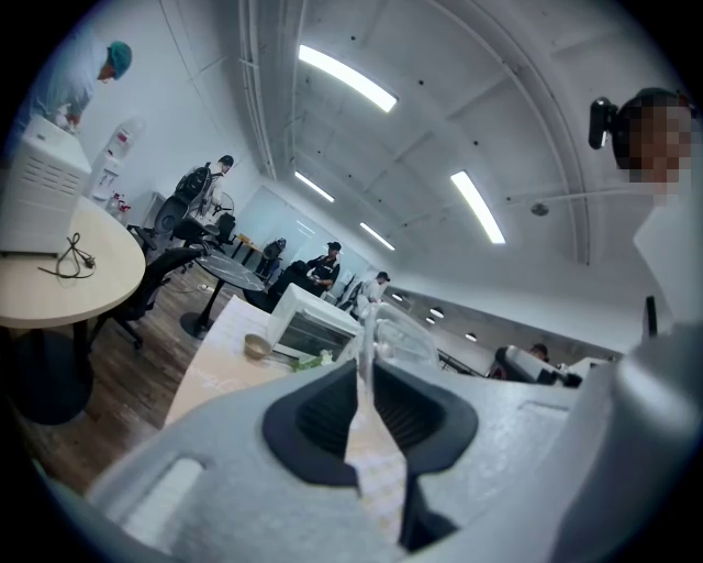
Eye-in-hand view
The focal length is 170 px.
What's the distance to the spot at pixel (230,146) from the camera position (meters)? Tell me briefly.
Looks like 2.21 m.
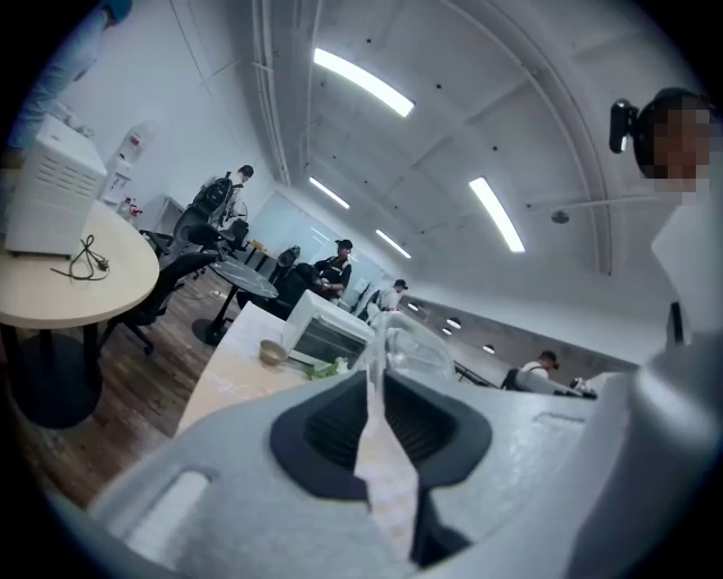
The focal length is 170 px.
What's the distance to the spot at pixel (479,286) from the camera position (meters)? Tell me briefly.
Looks like 3.64 m.
